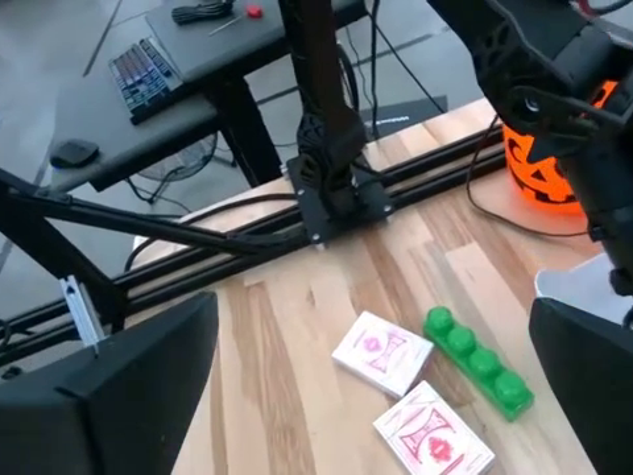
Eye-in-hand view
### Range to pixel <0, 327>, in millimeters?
Close to 672 mm.

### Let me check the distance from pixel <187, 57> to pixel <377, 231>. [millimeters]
My estimate is 583 mm.

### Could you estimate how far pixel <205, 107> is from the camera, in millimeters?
I'd estimate 897 mm.

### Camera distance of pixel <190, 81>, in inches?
About 33.2 in.

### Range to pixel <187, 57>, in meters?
The depth is 0.895 m.

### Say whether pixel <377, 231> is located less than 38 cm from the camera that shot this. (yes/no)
no

